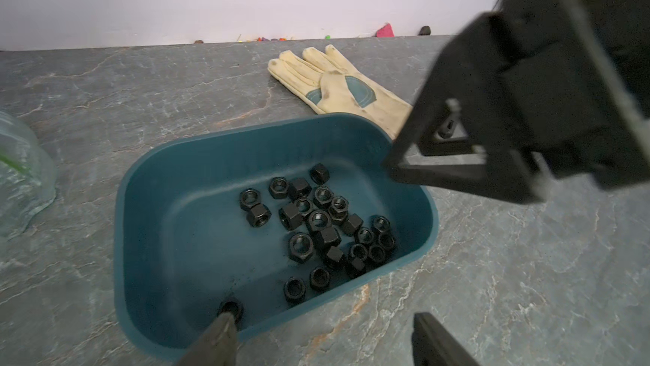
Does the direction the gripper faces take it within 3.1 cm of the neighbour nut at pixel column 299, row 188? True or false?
False
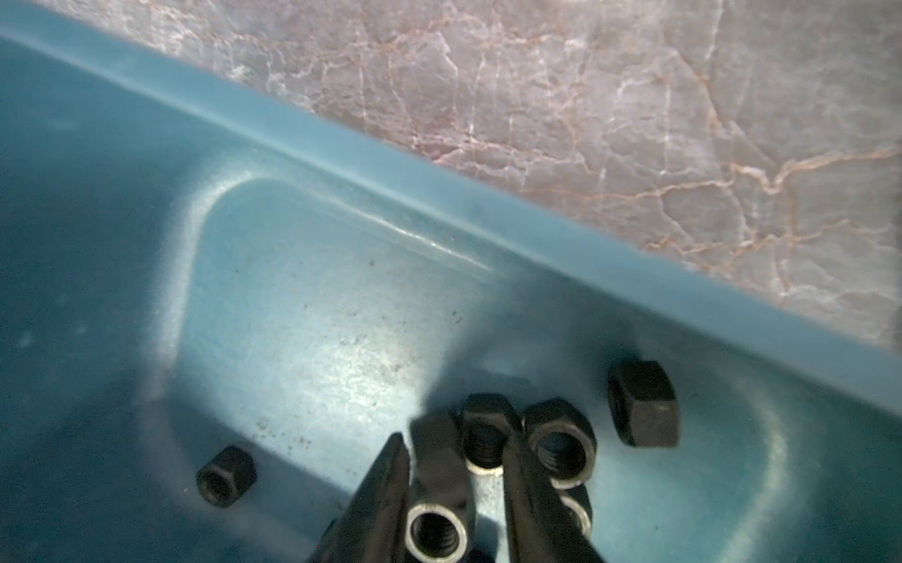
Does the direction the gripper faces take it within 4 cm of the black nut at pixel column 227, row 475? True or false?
False
